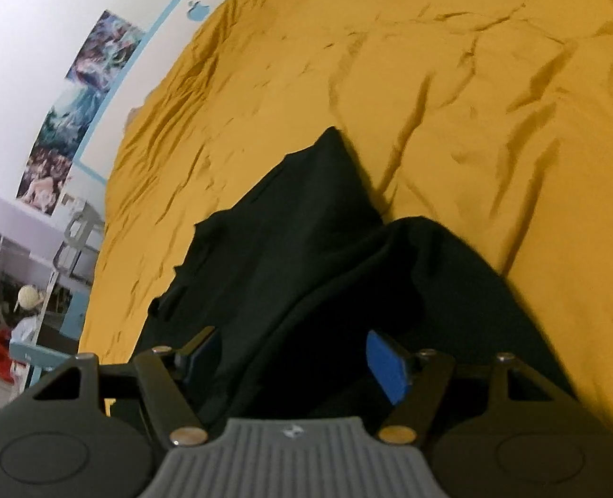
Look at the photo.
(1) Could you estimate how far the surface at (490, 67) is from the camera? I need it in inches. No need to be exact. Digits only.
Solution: 8
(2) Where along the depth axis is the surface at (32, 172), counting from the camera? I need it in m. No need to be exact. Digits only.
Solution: 1.76
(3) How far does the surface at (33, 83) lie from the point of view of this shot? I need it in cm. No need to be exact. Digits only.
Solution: 146
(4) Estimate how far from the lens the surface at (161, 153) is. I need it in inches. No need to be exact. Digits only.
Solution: 54
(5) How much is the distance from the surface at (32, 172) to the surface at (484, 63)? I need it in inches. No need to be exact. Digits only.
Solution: 98
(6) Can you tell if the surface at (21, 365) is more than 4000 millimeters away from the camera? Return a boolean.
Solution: false
